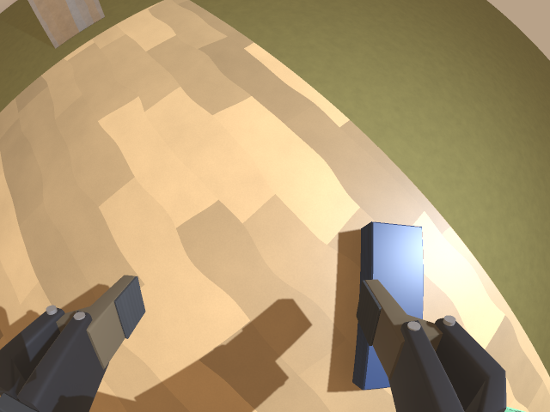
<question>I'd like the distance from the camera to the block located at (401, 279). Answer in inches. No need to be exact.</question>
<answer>5</answer>
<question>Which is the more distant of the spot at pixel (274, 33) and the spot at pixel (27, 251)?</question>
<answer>spot at pixel (274, 33)</answer>
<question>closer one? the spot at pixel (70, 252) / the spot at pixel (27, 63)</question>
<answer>spot at pixel (70, 252)</answer>
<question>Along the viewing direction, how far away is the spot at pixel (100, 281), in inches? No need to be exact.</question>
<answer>5</answer>
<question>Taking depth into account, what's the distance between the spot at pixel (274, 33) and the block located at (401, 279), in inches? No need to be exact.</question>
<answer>62</answer>
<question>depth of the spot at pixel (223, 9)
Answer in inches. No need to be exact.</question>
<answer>55</answer>
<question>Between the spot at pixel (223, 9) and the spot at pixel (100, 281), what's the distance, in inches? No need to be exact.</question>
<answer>71</answer>
